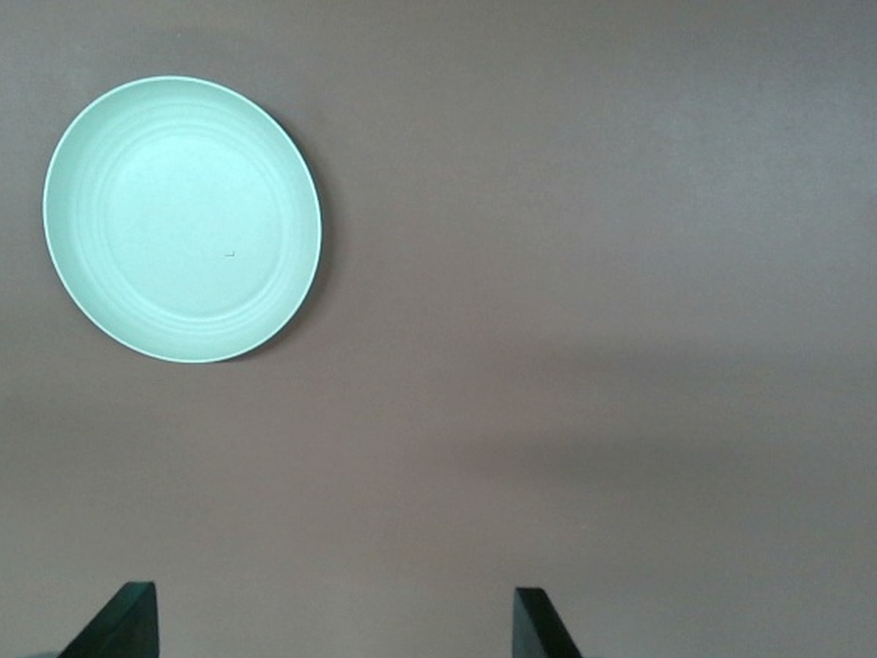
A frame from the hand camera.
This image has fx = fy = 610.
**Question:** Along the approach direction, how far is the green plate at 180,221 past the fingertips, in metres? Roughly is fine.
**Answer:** 0.36 metres along the approach axis.

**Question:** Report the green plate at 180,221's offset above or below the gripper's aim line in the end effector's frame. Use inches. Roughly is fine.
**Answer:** It's 6 inches up in the gripper's frame.

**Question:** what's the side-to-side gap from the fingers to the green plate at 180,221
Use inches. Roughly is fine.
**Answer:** That's 6 inches to the left.

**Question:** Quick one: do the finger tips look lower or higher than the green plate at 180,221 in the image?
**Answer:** The finger tips are lower in the image.

